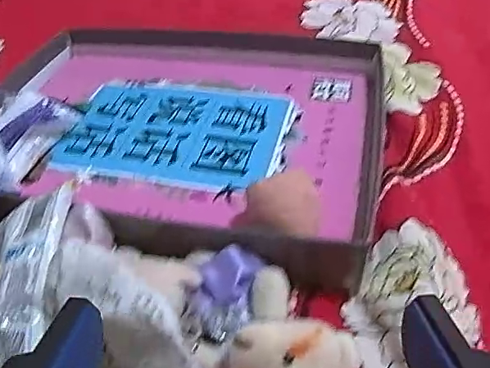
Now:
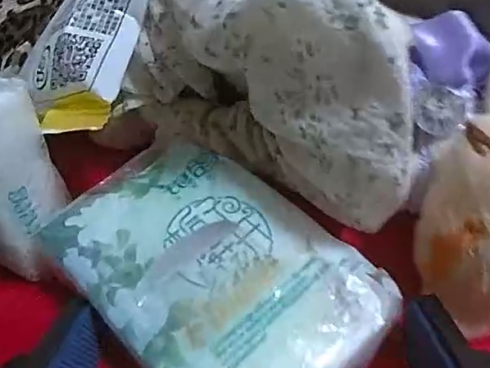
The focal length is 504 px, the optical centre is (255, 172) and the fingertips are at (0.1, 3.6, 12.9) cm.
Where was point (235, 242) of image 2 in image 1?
out of view
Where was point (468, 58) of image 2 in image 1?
[237, 282]
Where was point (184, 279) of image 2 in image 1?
out of view
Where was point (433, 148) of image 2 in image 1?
[225, 345]
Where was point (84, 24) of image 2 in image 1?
[11, 320]
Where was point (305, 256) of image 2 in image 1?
out of view
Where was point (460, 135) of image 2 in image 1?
[232, 341]
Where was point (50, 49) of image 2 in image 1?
out of view
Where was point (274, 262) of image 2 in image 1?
out of view
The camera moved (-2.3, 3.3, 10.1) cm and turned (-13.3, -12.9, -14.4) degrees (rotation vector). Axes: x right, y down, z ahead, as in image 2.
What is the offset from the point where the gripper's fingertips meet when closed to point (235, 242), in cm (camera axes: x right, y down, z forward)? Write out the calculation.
Same point in image 1: out of view, so can't triangulate
Depth by eye ≈ 11.5 cm
Right of the camera = (x - centre x) * depth / focal length = (235 - 255) * 11.5 / 504 = -0.5 cm
Down from the camera = (y - centre y) * depth / focal length = (242 - 172) * 11.5 / 504 = 1.6 cm
From the fingertips = (right, down, depth) - fingertips = (-0.5, 1.6, 11.5) - (0.1, 3.6, 12.9) = (-0.6, -2.0, -1.4) cm
Would the fingertips close on that exact spot? no
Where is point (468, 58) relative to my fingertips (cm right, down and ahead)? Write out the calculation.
Same point in image 1: (237, 282)
Lens distortion: too large to triangulate
Depth by eye ≈ 13.1 cm
Right of the camera ≈ 6.0 cm
Down from the camera ≈ -3.2 cm
From the fingertips = (right, down, depth) - fingertips = (6.0, -3.2, 13.1) - (0.1, 3.6, 12.9) = (5.9, -6.8, 0.2) cm
Would the fingertips close on that exact spot? no
